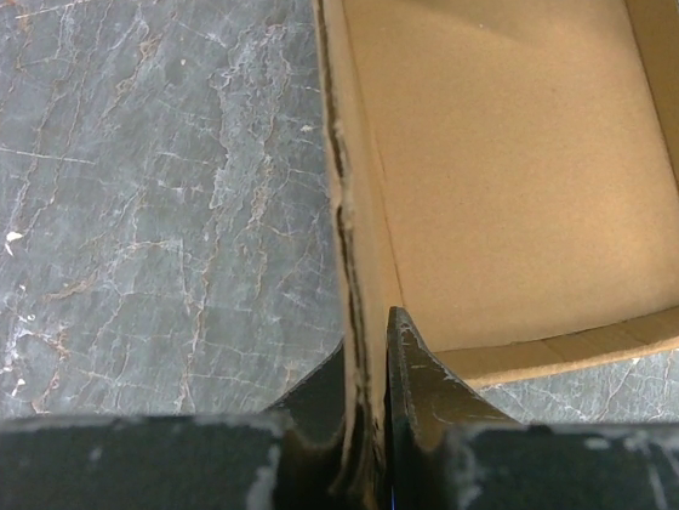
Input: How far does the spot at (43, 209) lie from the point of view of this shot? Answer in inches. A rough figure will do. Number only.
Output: 11
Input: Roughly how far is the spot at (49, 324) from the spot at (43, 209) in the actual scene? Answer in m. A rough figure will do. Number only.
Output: 0.06
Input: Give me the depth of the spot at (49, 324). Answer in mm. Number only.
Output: 270
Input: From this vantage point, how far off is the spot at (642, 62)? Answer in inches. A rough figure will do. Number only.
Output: 9
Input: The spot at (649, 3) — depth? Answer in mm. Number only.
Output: 223
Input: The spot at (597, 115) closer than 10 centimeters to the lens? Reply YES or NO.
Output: NO
